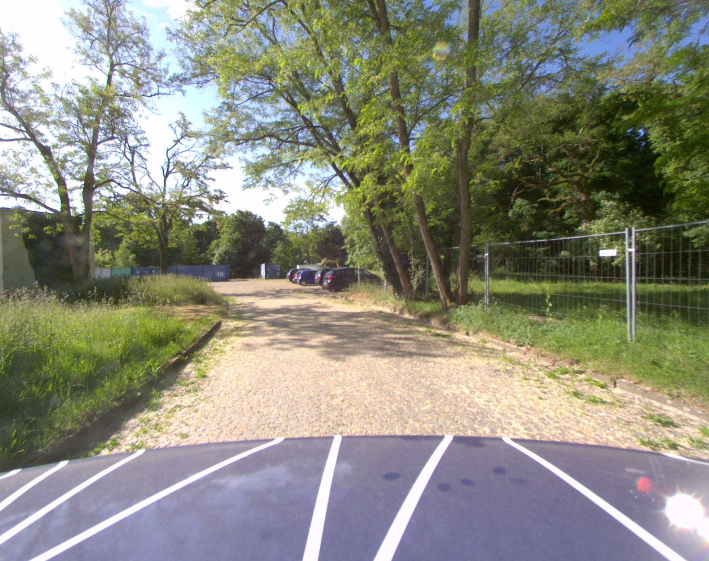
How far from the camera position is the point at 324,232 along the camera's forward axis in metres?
68.3

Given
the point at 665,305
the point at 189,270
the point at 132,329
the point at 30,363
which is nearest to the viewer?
the point at 30,363

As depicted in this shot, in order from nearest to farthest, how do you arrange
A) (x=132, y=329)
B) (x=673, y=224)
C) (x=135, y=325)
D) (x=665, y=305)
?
(x=132, y=329) < (x=135, y=325) < (x=665, y=305) < (x=673, y=224)

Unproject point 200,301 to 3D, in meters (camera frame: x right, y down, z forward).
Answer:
(-7.71, 1.03, 16.04)

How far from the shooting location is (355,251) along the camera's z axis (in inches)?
2176

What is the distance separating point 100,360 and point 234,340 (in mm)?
3805

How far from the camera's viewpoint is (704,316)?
850 centimetres

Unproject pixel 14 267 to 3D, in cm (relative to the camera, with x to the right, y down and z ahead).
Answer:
(-1637, -61, 1493)

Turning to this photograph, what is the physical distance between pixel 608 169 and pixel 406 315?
25.3 meters

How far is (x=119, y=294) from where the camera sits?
15.4m

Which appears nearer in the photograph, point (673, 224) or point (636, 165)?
point (673, 224)

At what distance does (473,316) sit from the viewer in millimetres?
8630

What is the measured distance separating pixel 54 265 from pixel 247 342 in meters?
17.1

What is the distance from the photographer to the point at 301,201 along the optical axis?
18.2 m

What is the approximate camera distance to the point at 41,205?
14259mm

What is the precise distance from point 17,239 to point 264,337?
16.0m

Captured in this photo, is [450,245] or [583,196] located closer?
[450,245]

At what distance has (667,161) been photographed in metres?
7.43

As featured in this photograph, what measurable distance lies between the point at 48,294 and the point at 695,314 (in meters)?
27.2

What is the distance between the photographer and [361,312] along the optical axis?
12.2 meters

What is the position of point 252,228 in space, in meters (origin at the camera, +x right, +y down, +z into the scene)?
(-20.58, -10.39, 64.57)

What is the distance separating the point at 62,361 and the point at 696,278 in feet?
99.8

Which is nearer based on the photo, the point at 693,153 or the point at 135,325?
the point at 135,325
